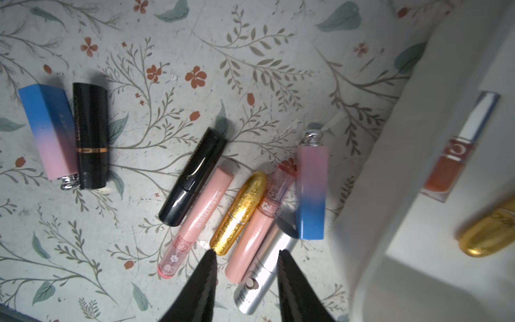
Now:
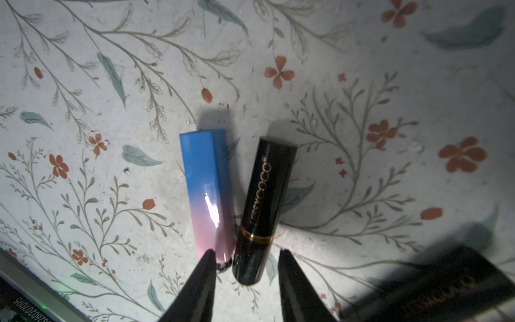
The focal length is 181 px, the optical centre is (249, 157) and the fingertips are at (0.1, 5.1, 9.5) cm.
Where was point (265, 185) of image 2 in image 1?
[77, 110]
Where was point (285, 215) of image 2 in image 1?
[117, 141]
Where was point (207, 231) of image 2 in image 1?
[53, 159]
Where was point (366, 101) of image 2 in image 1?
[140, 56]
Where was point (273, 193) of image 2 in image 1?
[85, 115]
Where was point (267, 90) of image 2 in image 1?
[84, 59]
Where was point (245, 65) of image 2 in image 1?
[67, 46]
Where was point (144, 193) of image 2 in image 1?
[15, 154]
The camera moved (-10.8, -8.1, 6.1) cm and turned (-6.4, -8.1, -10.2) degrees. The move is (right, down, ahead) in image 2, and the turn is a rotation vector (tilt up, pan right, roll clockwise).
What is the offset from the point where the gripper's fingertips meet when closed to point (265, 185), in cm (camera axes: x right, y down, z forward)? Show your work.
In image 1: (77, 110)
Lens distortion: small
With the camera's turn undone = (77, 110) rotated by (6.4, 8.1, 10.2) degrees = (126, 68)
Disparity in x = 126 - 265 = -139 px
Pixels from centre = 126 - 249 = -123 px
Depth = (focal length * move right - pixels from centre * move ahead) / disparity = (181 * (-10.8) - (-123) * 6.1) / (-139) = (-1954.8 - (-750.3)) / (-139) = -1204.5 / (-139) = 8.7 cm
Right of the camera = (x - centre x) * depth / focal length = (265 - 249) * 8.7 / 181 = 0.8 cm
Down from the camera = (y - centre y) * depth / focal length = (185 - 157) * 8.7 / 181 = 1.3 cm
From the fingertips = (right, down, depth) - fingertips = (0.8, 1.3, 8.7) - (0.1, 5.1, 9.5) = (0.7, -3.8, -0.8) cm
Is that point where the fingertips would close? no
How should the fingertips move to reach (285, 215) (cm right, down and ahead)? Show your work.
In image 1: (117, 141)
Lens distortion: small
With the camera's turn undone = (117, 141) rotated by (6.4, 8.1, 10.2) degrees = (156, 103)
Disparity in x = 156 - 285 = -129 px
Pixels from centre = 156 - 249 = -93 px
Depth = (focal length * move right - pixels from centre * move ahead) / disparity = (181 * (-10.8) - (-93) * 6.1) / (-129) = (-1954.8 - (-567.3)) / (-129) = -1387.5 / (-129) = 10.8 cm
Right of the camera: about 2.1 cm
Down from the camera: about 3.2 cm
From the fingertips = (right, down, depth) - fingertips = (2.1, 3.2, 10.8) - (0.1, 5.1, 9.5) = (2.0, -1.9, 1.3) cm
Is that point where the fingertips would close? no
